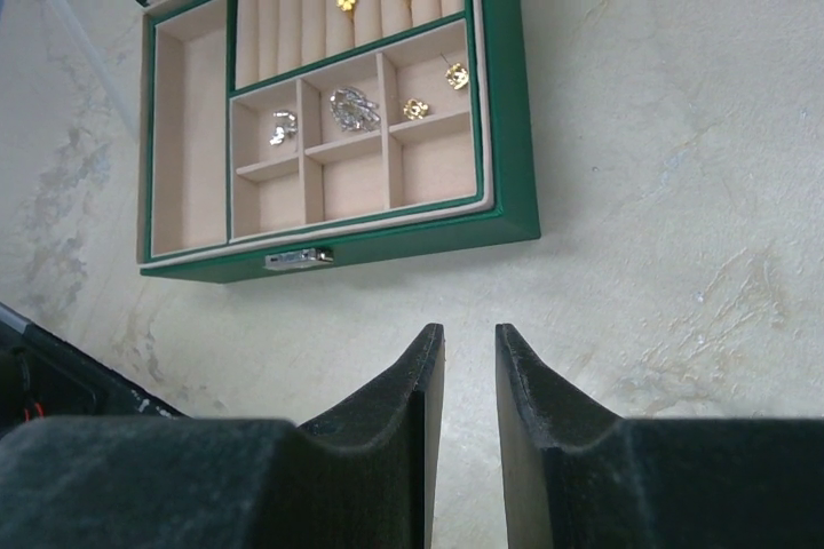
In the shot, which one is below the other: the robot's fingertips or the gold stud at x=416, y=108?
The robot's fingertips
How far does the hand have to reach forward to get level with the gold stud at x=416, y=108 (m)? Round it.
0.14 m
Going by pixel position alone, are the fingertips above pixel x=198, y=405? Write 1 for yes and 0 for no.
1
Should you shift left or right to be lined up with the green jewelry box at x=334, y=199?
Left
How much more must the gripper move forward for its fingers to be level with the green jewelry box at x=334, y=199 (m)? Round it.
0.11 m
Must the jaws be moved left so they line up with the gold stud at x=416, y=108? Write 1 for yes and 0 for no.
1
